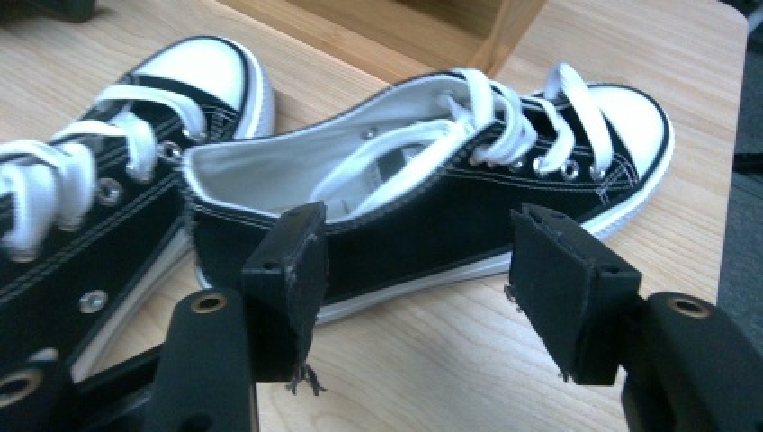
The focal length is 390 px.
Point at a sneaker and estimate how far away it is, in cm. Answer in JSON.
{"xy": [421, 166], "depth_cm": 15.0}
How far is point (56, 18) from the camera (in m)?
0.270
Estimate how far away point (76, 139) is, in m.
0.148
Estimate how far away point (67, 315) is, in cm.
12.9
